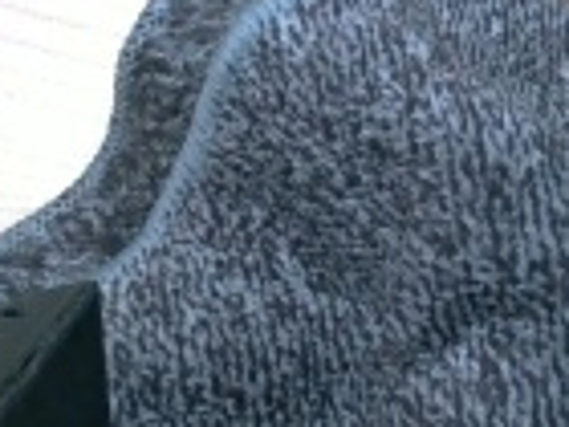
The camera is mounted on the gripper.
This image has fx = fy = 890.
- Find which of the grey cloth at (501, 400) and the surface at (6, 363) lies farther from the camera. Format: JSON
- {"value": "grey cloth at (501, 400)"}
- What's the z-distance of the surface at (404, 193) from the camera, in cm? Format: JSON
- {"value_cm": 11.9}
- If I'm looking through this camera, how far away is the surface at (485, 229), in cm? Format: JSON
- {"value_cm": 11.7}
- distance camera the surface at (367, 311)
[cm] Format: JSON
- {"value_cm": 12.1}
- Distance of the surface at (351, 396) from the lens, in cm? Format: JSON
- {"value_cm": 11.7}
- From where this photo was taken, how far away is the surface at (432, 160), in cm? Format: JSON
- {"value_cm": 12.0}
- How far away does the surface at (493, 323) sit from the point where this was shot, in cm? Format: JSON
- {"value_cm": 11.5}
